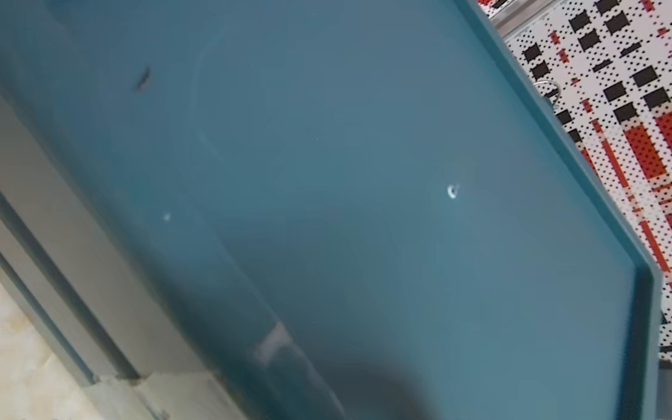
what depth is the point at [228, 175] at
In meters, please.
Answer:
Estimated at 0.090 meters.
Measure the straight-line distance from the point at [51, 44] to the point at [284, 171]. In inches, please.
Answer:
Around 2.2 inches.
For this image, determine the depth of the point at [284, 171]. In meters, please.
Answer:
Somewhere near 0.101 meters.
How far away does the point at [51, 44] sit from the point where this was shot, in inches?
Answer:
Its depth is about 2.8 inches.
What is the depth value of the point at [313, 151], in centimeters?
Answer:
That's 11.0 centimeters.
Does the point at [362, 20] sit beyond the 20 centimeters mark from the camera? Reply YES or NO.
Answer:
NO
